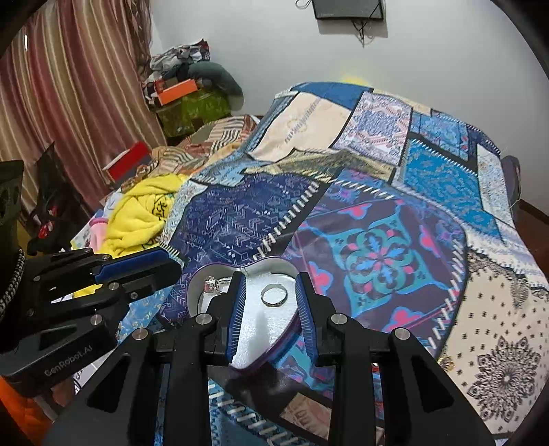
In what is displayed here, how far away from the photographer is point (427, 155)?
0.391 metres

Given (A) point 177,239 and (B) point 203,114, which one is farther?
(B) point 203,114

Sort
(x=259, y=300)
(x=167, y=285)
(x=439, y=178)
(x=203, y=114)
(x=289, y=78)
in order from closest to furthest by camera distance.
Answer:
(x=167, y=285)
(x=259, y=300)
(x=439, y=178)
(x=289, y=78)
(x=203, y=114)

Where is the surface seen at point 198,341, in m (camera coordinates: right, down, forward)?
(-0.025, 0.041, 0.066)

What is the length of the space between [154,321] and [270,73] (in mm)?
1596

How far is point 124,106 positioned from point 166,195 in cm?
150.9

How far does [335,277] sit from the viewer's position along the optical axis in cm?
19.3

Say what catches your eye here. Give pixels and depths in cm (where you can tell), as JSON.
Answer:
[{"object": "stone ring", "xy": [213, 283]}, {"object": "plain ring", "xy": [273, 295]}, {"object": "bed", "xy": [377, 213], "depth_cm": 21.6}, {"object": "heart tin", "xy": [274, 266], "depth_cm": 18.6}]

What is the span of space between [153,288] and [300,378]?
0.131 meters

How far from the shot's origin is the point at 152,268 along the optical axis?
0.386 feet

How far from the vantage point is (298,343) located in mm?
160

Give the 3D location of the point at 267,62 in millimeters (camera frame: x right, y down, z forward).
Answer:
(-2, -1166, 1167)

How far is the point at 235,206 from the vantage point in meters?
0.264

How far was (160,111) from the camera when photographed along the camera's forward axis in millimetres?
1322

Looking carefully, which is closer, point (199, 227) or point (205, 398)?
point (205, 398)

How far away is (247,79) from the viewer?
134.1 cm

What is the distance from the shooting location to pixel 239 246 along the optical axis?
23.1 centimetres

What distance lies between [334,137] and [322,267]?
40.3 cm
